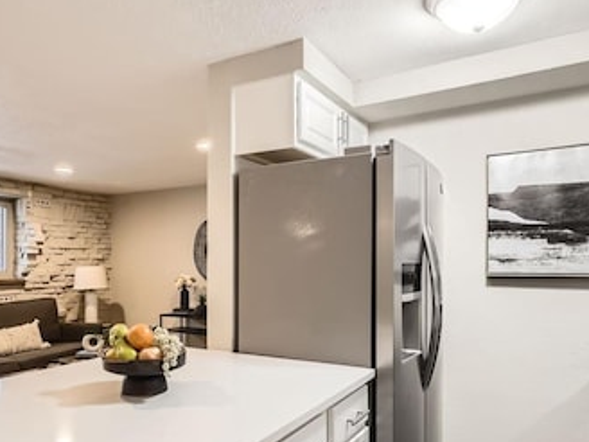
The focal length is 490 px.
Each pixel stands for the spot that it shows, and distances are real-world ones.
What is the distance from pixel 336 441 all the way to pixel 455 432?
1.28 meters

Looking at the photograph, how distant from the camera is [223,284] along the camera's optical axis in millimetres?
2289

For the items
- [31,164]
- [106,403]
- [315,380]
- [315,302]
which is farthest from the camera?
[31,164]

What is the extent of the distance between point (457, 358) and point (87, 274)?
4.53 m

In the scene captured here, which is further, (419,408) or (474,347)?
(474,347)

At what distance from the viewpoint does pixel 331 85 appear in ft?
8.04

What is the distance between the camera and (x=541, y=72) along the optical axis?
231 cm

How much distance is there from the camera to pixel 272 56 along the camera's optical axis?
7.47 feet

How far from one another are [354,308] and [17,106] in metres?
2.38

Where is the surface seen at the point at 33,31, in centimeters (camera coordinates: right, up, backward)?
(-109, 77, -202)

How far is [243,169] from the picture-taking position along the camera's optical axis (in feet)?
7.72

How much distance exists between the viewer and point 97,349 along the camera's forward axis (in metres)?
1.54

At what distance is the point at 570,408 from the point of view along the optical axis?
2.37 meters

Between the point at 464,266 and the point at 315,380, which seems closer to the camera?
the point at 315,380

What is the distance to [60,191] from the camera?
229 inches

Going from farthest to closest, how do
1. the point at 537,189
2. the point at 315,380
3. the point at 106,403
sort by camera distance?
the point at 537,189, the point at 315,380, the point at 106,403

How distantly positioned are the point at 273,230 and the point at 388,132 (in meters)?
1.12

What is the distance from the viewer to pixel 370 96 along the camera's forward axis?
8.71 feet

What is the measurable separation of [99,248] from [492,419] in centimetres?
530

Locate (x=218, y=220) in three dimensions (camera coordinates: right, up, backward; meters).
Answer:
(-0.38, 0.00, -2.35)

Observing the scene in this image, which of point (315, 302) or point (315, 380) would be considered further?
point (315, 302)

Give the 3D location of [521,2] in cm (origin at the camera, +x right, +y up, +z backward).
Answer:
(83, 79, -200)

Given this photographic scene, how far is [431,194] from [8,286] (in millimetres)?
4826
